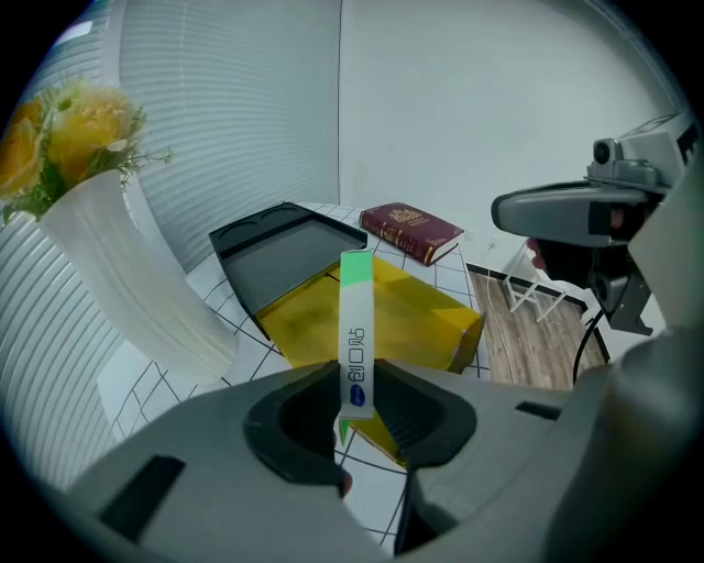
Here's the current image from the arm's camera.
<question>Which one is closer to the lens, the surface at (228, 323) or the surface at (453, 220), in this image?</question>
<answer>the surface at (228, 323)</answer>
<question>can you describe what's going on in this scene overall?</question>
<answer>a gripper with black fingers is holding a slim white and green box over a table with a white tiled pattern. on the table there's an open container with yellow and black parts, a dark red book and a white vase of flowers. there are ridged white blinds on the left, and another gripper-like device and a wood-look floor on the right.</answer>
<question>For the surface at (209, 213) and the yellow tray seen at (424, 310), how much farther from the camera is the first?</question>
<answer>~10.6 centimeters</answer>
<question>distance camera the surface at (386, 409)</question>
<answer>~8.1 centimeters</answer>
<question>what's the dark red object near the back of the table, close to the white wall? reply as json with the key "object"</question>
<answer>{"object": "book"}</answer>
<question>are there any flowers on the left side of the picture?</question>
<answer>yes, there are yellow flowers on the left.</answer>
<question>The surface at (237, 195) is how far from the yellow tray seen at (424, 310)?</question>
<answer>~58.1 centimeters</answer>
